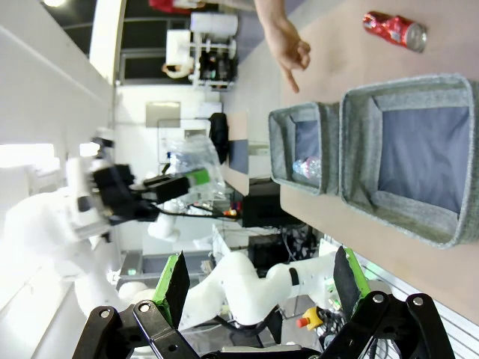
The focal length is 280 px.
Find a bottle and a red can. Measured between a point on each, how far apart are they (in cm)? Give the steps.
Bottle: at (308, 167), depth ≈ 67.6 cm
Red can: at (398, 30), depth ≈ 34.1 cm
Offset in the image plane ≈ 22.4 cm
Depth offset = 67.6 - 34.1 = 33.5 cm
Straight-line distance = sqrt(offset in the image plane^2 + depth offset^2) = sqrt(22.4^2 + 33.5^2) = 40.3 cm
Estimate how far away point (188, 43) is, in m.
3.965
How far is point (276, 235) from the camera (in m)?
3.138
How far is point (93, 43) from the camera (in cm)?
472.4
